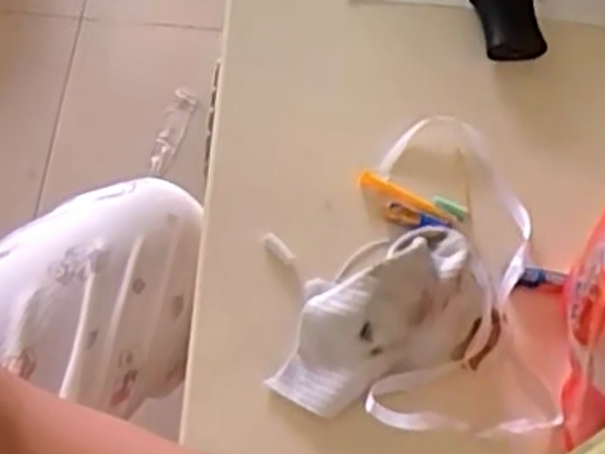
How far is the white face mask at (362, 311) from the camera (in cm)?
60.1
